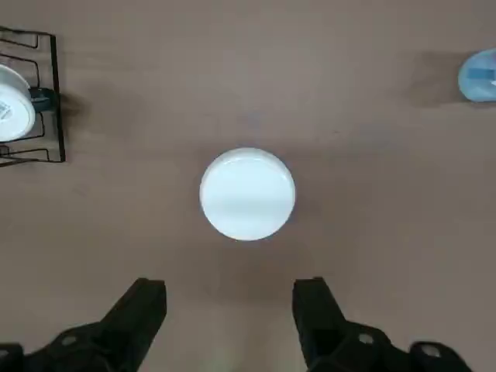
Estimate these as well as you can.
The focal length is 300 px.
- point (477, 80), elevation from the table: 3.4 centimetres
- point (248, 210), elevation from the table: 2.8 centimetres
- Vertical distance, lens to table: 55.6 centimetres
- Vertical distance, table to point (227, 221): 2.7 centimetres
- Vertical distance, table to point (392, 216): 0.0 centimetres
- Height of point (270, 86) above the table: 0.0 centimetres
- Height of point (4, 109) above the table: 13.8 centimetres
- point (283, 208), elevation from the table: 2.7 centimetres
